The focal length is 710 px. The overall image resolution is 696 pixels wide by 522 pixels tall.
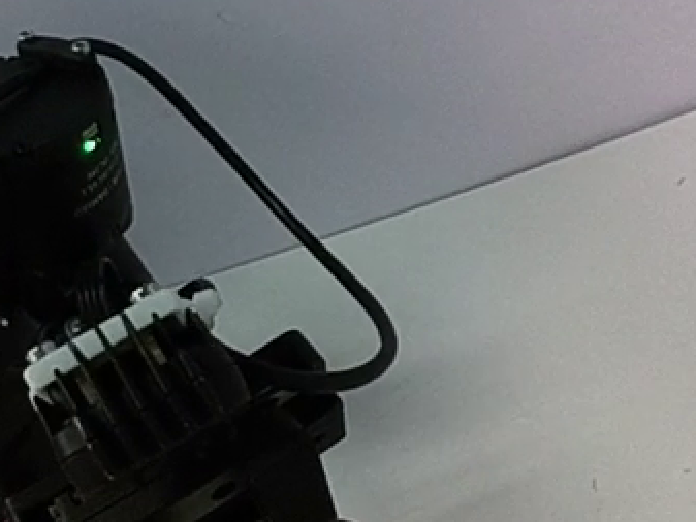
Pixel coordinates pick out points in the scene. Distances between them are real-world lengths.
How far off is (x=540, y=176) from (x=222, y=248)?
30.6 centimetres

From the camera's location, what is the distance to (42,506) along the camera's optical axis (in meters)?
0.175

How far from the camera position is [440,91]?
1.960 ft

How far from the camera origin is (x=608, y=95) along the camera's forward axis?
65.8cm

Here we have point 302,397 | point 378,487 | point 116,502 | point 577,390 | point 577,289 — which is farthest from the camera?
point 577,289

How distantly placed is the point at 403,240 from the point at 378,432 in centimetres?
20.3

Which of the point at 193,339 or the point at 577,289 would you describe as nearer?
the point at 193,339

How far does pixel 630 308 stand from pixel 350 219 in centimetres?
26.1

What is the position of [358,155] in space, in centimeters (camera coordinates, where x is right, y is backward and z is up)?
(0.9, -60.9, 9.0)

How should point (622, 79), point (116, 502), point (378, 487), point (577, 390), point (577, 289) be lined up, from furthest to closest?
point (622, 79)
point (577, 289)
point (577, 390)
point (378, 487)
point (116, 502)

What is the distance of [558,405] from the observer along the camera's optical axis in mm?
471

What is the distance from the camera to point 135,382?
0.371 feet

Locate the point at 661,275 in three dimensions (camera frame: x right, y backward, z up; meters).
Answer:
(0.255, -0.540, -0.015)

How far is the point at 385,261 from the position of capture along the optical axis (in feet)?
2.011

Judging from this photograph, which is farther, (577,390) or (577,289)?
(577,289)

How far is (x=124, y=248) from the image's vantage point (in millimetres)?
229

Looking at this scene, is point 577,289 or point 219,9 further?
point 577,289

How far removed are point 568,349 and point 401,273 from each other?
15.9cm

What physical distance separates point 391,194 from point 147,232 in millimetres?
220

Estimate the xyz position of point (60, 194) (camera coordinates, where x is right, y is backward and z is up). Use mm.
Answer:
(-82, -190, 18)

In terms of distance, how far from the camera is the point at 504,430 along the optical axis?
1.522 feet

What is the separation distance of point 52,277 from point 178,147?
14.26 inches

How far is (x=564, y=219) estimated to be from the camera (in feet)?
2.003
